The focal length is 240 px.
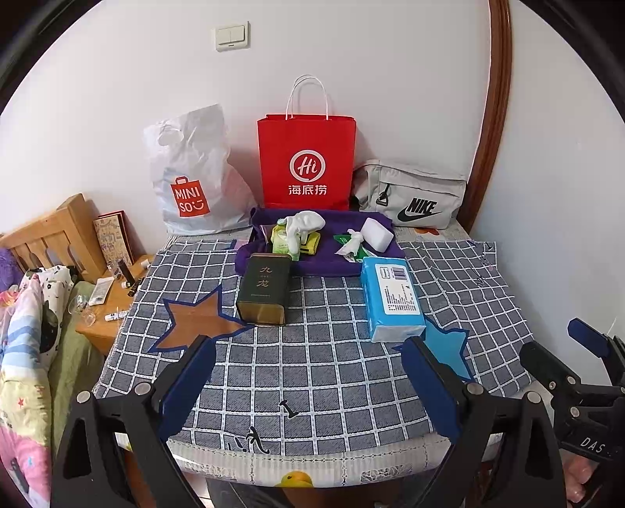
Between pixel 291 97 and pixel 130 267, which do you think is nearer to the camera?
pixel 291 97

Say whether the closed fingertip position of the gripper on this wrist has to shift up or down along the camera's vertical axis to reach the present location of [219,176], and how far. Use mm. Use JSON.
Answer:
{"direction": "up", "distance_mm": 239}

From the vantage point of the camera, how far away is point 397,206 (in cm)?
60.0

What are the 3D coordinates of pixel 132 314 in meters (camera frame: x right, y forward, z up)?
(-0.356, 0.385, -0.086)

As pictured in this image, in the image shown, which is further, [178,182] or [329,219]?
[329,219]

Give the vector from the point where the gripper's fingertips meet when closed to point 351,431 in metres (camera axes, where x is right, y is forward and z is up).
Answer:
(0.060, 0.146, -0.187)

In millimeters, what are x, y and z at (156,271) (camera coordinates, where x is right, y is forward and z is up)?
(-351, 474, 0)

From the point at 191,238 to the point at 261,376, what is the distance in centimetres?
41.1

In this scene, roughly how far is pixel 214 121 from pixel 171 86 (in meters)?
0.281

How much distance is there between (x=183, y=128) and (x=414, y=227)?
639 millimetres

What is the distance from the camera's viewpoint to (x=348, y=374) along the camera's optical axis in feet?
1.118

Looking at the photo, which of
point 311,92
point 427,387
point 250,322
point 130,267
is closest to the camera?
point 427,387

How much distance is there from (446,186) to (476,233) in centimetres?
29.4

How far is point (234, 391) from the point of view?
314mm

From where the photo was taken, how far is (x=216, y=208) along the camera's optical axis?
0.515 m

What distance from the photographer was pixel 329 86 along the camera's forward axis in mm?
493

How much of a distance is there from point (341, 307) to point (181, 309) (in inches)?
12.01

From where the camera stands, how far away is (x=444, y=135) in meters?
0.586

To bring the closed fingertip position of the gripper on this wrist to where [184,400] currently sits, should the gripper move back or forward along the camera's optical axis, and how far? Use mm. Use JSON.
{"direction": "back", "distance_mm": 56}

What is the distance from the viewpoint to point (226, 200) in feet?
1.674

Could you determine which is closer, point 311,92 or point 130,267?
point 311,92

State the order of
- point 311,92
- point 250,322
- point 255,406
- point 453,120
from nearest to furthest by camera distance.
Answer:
point 255,406, point 250,322, point 311,92, point 453,120

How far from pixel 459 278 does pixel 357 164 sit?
16.90 inches

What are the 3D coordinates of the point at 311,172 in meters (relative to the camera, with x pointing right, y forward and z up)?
(0.006, 0.550, 0.242)

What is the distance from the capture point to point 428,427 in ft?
0.880

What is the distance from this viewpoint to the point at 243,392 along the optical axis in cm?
31.4

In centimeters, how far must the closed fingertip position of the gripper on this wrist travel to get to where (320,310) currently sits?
30.2
